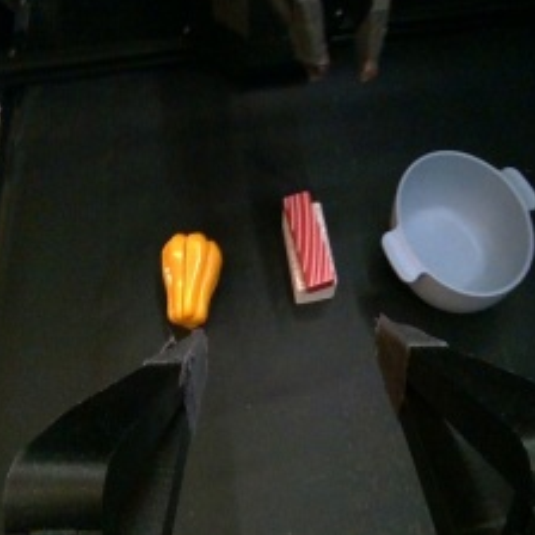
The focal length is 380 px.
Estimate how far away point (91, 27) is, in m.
0.46
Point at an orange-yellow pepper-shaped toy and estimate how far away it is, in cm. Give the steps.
Position in the image: (187, 275)
Edge pixels: (163, 280), (218, 280)
Apparent span = 218 - 163 = 55 px
Actual span ≈ 4.4 cm
Depth = focal length · actual span / apparent span = 380 · 4.4 / 55 = 30.4 cm
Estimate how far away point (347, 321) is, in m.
0.34
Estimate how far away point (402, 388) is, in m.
0.13
